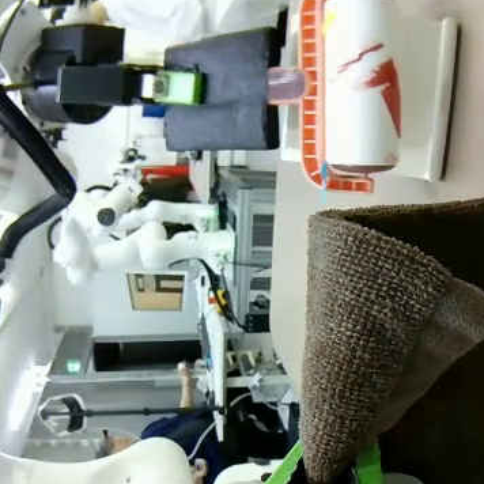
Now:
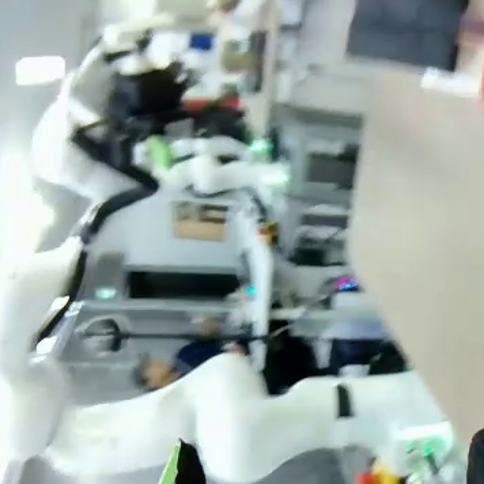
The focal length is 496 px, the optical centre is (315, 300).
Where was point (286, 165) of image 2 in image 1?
[230, 231]
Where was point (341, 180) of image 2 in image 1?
hidden
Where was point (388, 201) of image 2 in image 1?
[294, 276]
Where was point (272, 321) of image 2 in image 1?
[230, 390]
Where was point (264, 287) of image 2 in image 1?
[219, 356]
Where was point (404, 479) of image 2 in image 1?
out of view
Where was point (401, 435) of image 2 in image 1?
out of view
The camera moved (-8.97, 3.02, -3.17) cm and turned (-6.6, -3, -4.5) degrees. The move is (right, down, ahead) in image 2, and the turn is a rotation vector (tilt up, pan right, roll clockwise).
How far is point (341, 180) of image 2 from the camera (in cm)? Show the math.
In image 1: hidden, so can't triangulate
Depth ≈ 217.5 cm
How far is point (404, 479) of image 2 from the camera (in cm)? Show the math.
In image 1: out of view, so can't triangulate
Depth ≈ 86.3 cm
